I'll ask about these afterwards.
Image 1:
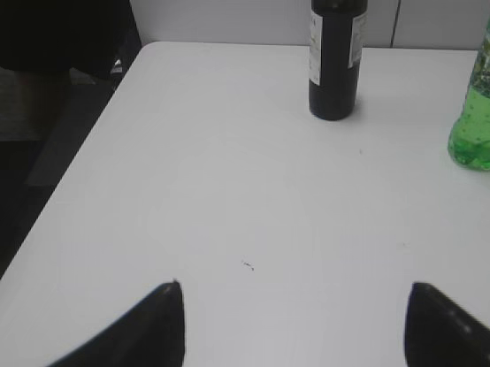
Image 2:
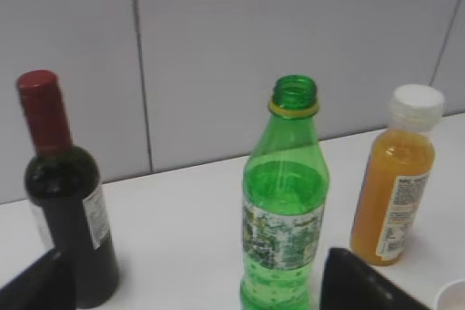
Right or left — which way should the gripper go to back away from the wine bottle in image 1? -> Left
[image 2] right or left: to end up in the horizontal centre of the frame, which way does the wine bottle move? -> Right
